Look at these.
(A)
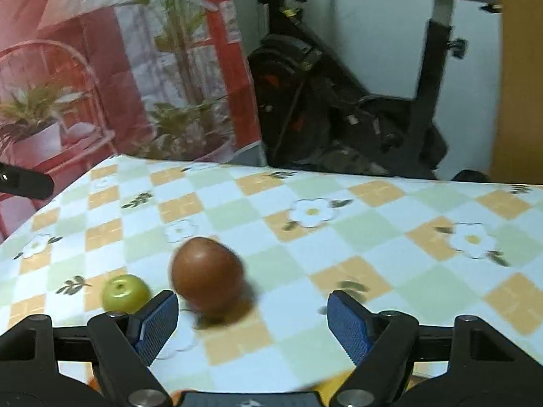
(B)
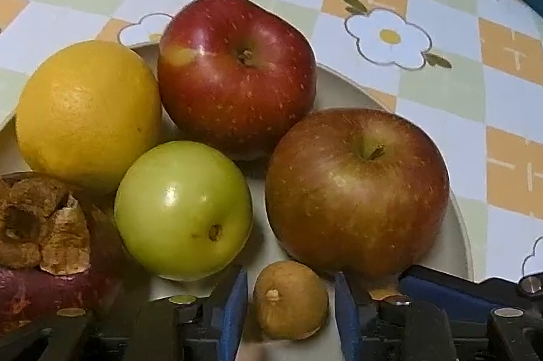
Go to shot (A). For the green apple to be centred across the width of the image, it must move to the right.
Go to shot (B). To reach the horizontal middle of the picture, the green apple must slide right.
